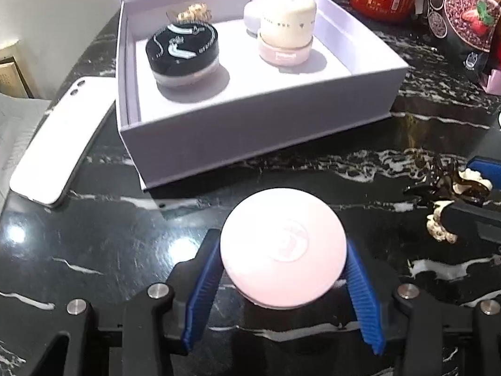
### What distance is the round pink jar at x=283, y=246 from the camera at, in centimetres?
The z-distance from the camera to the round pink jar at x=283, y=246 is 10.6 centimetres.

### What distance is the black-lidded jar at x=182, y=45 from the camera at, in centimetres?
The z-distance from the camera to the black-lidded jar at x=182, y=45 is 22.3 centimetres.

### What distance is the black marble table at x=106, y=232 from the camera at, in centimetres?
The z-distance from the camera to the black marble table at x=106, y=232 is 16.5 centimetres.

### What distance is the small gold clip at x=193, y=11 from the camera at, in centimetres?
The z-distance from the camera to the small gold clip at x=193, y=11 is 27.0 centimetres.

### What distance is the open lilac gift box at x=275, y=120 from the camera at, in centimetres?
The z-distance from the camera to the open lilac gift box at x=275, y=120 is 19.5 centimetres.

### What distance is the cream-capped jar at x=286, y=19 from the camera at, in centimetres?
The z-distance from the camera to the cream-capped jar at x=286, y=19 is 24.0 centimetres.

